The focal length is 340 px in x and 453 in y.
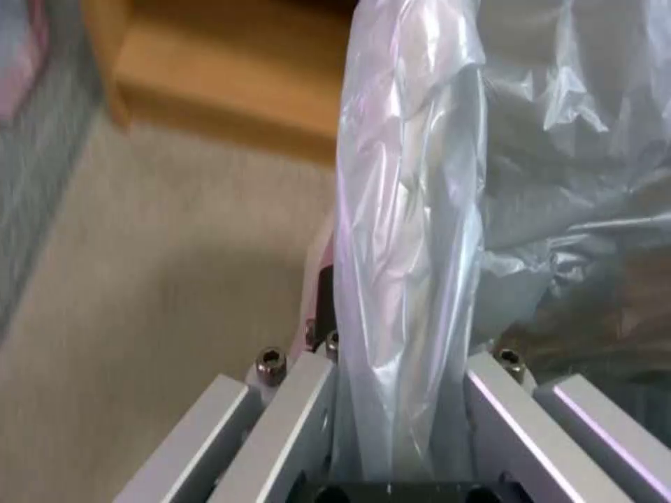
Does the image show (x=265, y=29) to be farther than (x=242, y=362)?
Yes

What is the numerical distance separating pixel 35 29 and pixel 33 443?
0.39 metres

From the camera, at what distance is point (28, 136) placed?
16.61 inches

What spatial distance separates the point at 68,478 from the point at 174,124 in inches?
12.93

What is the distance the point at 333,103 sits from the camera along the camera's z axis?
48.1 centimetres

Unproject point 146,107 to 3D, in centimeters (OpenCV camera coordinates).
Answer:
(-24.8, -14.2, 44.6)

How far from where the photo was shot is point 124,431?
33.5cm

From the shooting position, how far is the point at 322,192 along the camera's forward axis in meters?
0.50

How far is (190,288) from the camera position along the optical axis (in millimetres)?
404

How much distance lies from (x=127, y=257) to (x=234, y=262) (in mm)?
121

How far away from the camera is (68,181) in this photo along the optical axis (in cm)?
41.5

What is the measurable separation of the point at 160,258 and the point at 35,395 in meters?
0.15

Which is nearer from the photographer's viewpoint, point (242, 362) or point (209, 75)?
point (242, 362)

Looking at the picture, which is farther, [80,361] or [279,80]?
[279,80]

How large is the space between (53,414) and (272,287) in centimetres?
23.4

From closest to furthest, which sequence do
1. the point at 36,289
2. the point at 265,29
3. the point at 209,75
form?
the point at 36,289
the point at 209,75
the point at 265,29

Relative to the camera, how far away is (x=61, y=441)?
1.046 ft

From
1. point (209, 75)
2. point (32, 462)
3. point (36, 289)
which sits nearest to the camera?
point (32, 462)

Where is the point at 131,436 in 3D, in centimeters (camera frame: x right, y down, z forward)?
(-20.2, 13.7, 33.5)

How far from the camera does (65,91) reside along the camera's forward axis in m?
0.46

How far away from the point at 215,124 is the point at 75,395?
0.29 metres

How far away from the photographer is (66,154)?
0.43 meters

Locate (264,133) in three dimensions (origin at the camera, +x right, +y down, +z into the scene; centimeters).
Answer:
(-9.9, -12.3, 47.5)
